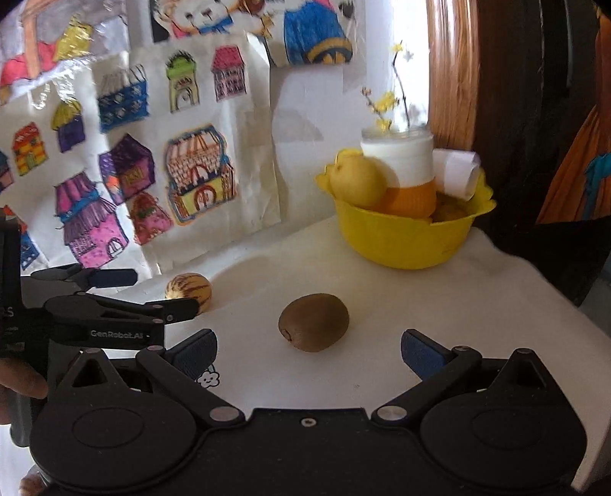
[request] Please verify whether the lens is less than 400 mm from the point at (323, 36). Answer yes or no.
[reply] yes
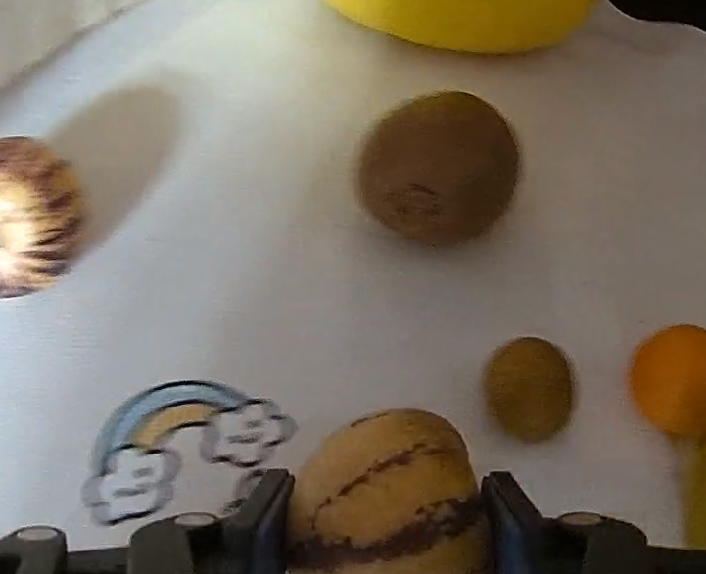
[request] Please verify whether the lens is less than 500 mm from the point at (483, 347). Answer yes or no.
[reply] yes
